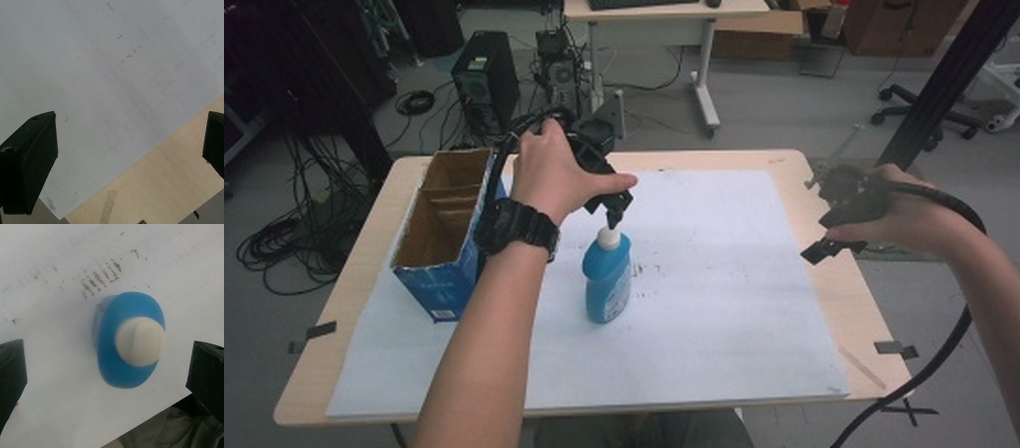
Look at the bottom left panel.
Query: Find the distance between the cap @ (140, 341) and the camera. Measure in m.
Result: 0.124 metres.
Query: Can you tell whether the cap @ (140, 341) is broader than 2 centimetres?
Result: Yes.
